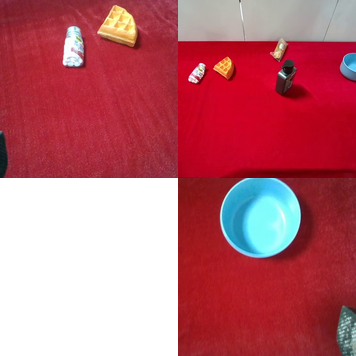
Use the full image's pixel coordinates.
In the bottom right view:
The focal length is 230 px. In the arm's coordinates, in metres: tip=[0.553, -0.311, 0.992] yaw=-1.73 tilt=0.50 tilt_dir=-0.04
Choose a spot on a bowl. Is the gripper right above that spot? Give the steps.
Bowl: pixel (260, 217)
Going straight down, the gripper lands at: (250, 300)
Gap right in the picture ≈ 0.017 m
Gap up in the picture ≈ 0.138 m
Picture right, in the arm's axes = (cos(yaw), sin(yaw)) = (cos(-1.73), sin(-1.73)) = (-0.159, -0.987)
Picture up, in the arm's axes = (-sin(yaw), cos(yaw)) = (0.987, -0.159)
Move = gap right * picture right + gap up * picture up = 0.017 * (-0.159, -0.987) + 0.138 * (0.987, -0.159) = (0.134, -0.039) m
New position = tip + move = (0.553, -0.311) + (0.134, -0.039) = (0.687, -0.350) m
Length of the move = sqrt(0.134^2 + (-0.039)^2) = 0.140 m
Lined up (within 0.02 m)? 0.140 >= 0.02, so no
